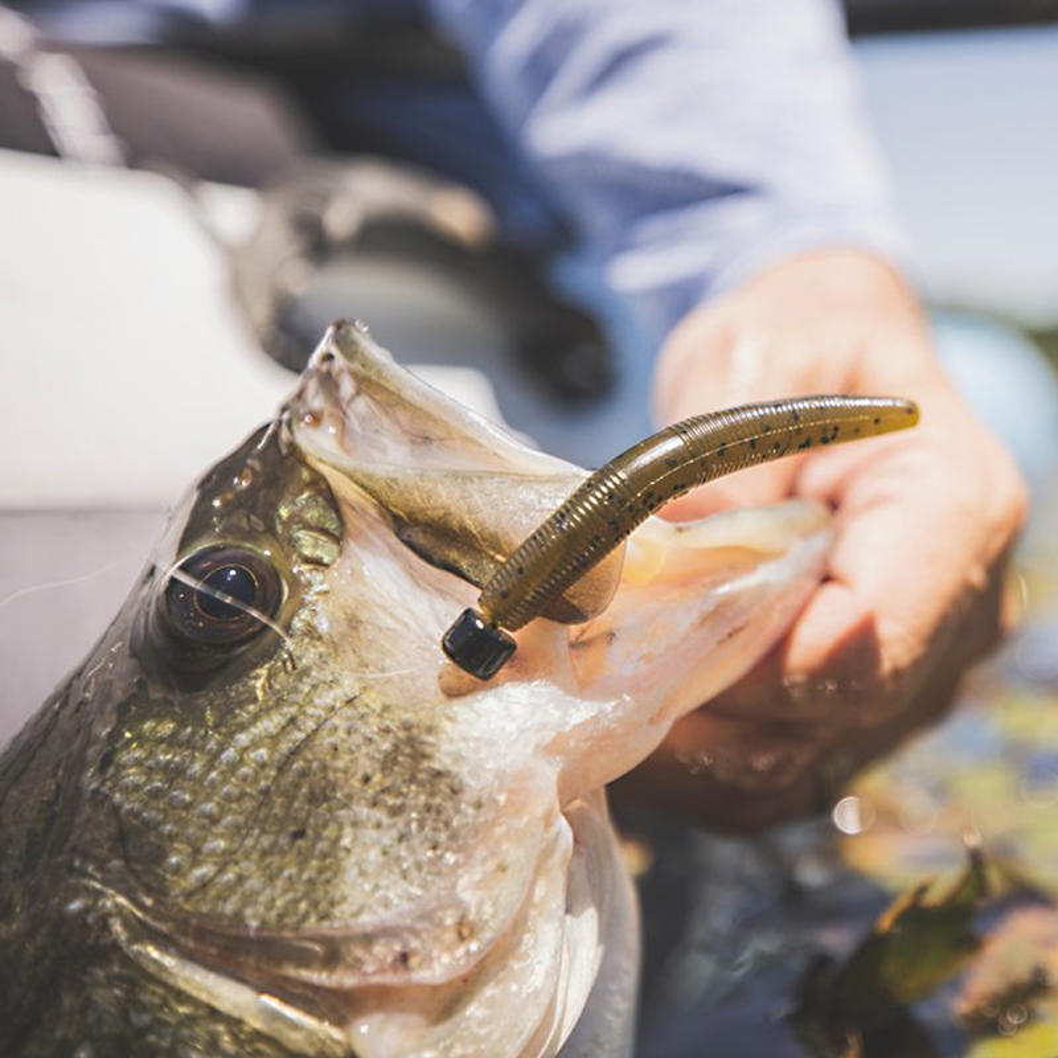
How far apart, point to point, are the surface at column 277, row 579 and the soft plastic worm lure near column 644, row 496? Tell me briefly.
approx 51 mm
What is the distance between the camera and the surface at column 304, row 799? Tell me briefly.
231 mm.
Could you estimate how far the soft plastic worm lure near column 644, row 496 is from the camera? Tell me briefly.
Close to 229 mm.
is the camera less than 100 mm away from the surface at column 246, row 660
nope
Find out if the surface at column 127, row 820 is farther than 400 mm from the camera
nope
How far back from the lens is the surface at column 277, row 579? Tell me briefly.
Roughly 240 mm.
